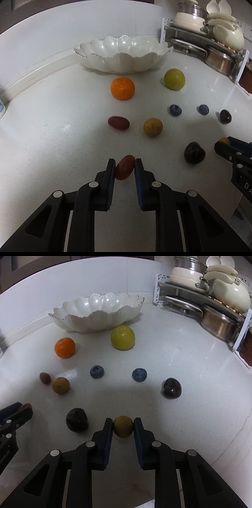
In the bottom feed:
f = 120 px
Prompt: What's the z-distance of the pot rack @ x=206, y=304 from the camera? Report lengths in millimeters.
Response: 279 millimeters from the camera.

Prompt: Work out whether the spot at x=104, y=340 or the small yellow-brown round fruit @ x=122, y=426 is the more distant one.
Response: The more distant is the spot at x=104, y=340.

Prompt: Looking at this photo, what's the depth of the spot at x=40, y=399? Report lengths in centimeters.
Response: Roughly 16.0 centimeters from the viewpoint.

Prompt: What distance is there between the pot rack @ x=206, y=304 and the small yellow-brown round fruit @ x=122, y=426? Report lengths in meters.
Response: The distance is about 0.459 meters.

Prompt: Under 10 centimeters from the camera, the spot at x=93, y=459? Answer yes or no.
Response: Yes

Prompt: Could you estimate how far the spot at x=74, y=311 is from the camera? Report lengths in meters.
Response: Its depth is about 0.355 meters.

